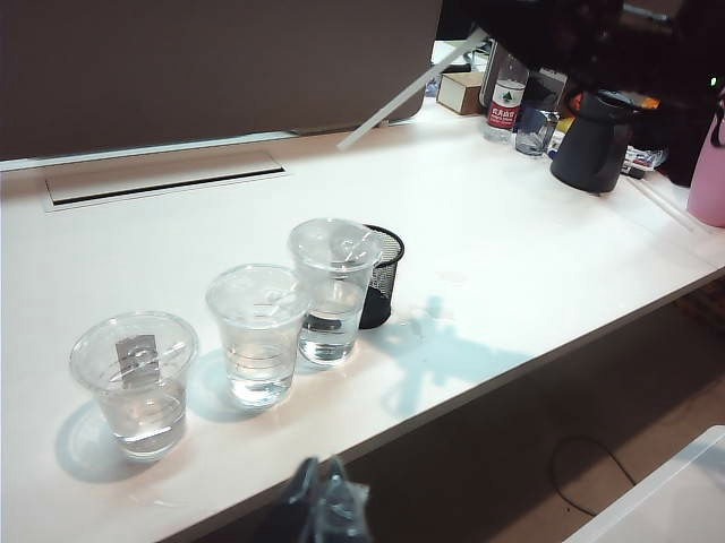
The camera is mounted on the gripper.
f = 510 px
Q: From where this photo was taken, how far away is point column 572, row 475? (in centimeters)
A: 138.1 centimeters
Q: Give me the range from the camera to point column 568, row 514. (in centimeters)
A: 129.0 centimeters
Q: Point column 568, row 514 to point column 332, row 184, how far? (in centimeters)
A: 101.1 centimeters
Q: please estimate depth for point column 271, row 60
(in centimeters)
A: 96.5 centimeters
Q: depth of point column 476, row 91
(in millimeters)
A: 1343 millimeters
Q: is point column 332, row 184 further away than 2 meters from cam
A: No
